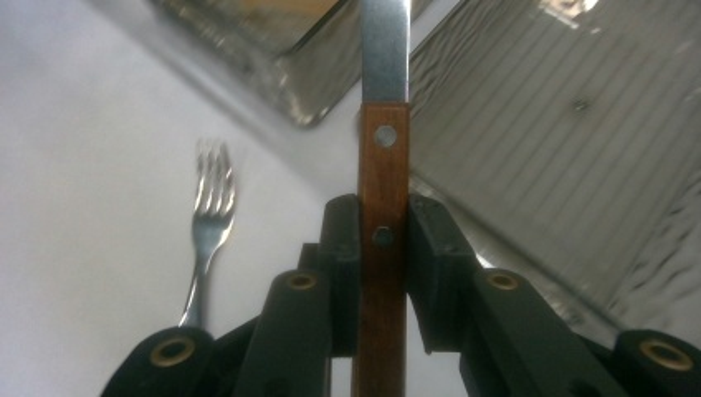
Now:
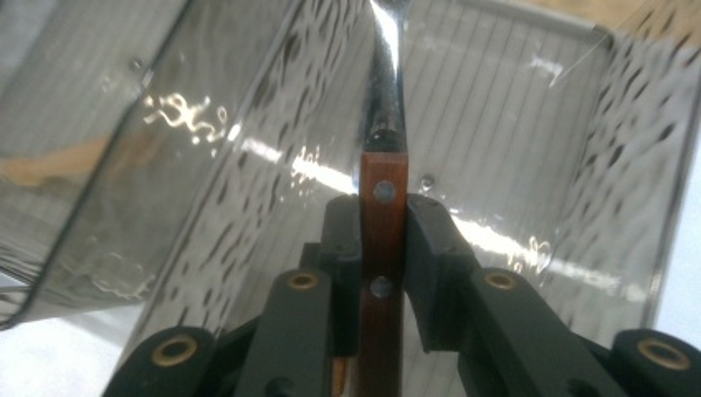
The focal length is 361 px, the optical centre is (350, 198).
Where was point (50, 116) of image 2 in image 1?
out of view
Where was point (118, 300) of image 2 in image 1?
[308, 106]
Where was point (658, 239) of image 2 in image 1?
out of view
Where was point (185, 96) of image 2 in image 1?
out of view
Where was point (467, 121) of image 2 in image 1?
[625, 69]
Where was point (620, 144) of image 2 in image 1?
out of view
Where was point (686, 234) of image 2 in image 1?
out of view
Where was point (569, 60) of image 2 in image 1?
out of view
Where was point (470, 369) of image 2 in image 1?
on the gripper
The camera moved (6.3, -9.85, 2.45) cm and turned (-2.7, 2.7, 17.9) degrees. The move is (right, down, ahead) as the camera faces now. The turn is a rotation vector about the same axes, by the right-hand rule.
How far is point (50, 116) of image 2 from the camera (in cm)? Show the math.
Same point in image 1: out of view, so can't triangulate
Depth by eye ≈ 22.1 cm
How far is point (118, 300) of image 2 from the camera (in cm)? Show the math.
Same point in image 1: (308, 106)
Lens distortion: small
With the camera's turn undone = (308, 106) rotated by (2.7, -2.7, -17.9) degrees = (261, 108)
Disparity in y = 108 - 300 = -192 px
Pixels from centre = 108 - 198 = -90 px
Depth = (focal length * move down - pixels from centre * move ahead) / disparity = (361 * (-9.85) - (-90) * 2.45) / (-192) = (-3555.85 - (-220.5)) / (-192) = -3335.35 / (-192) = 17.4 cm
